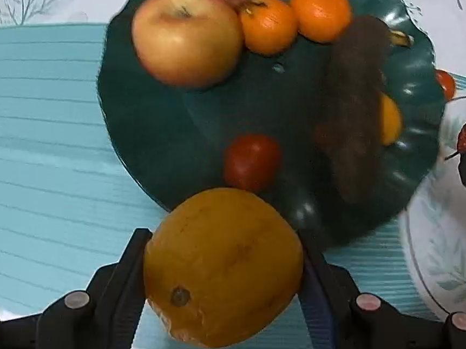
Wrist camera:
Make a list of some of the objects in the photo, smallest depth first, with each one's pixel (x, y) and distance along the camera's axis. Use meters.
- red tomato: [251, 162]; 0.183 m
- red tomato: [447, 82]; 0.209 m

